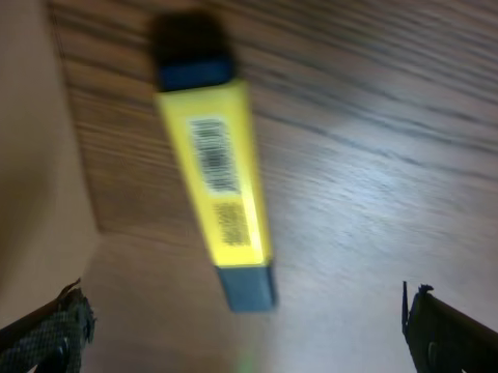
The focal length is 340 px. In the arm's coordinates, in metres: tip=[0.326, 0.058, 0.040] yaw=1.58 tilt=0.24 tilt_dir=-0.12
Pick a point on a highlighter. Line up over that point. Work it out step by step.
Highlighter: at (216, 197)
Spot straight below the gripper: (252, 219)
Error right in the picture: about -0.013 m
Error up in the picture: about 0.010 m
Picture right, in the arm's axes = (cos(yaw), sin(yaw)) = (cos(1.58), sin(1.58)) = (-0.009, 1.000)
Picture up, in the arm's axes = (-sin(yaw), cos(yaw)) = (-1.000, -0.009)
Move = error right * picture right + error up * picture up = -0.013 * (-0.009, 1.000) + 0.010 * (-1.000, -0.009) = (-0.010, -0.013) m
Goal = tip + move = (0.326, 0.058) + (-0.010, -0.013) = (0.316, 0.045) m
Distance to move = sqrt((-0.010)^2 + (-0.013)^2) = 0.016 m
Lined up to begin with (within 0.02 m)? 0.016 < 0.02, so yes
